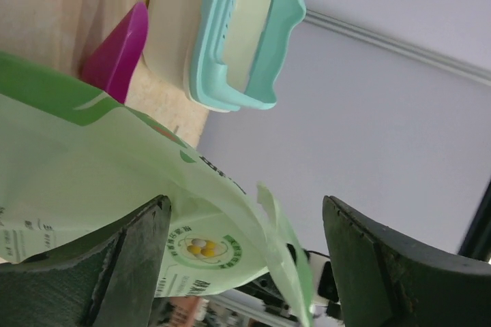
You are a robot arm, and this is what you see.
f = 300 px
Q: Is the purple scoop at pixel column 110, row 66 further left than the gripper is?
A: yes
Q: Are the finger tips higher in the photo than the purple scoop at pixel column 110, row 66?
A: no
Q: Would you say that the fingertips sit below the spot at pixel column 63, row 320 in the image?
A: no
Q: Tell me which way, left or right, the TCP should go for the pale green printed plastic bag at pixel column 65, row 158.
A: left
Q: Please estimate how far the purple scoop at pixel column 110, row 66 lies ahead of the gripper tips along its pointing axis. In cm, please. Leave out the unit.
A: 19
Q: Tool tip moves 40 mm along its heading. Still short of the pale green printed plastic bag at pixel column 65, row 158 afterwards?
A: no
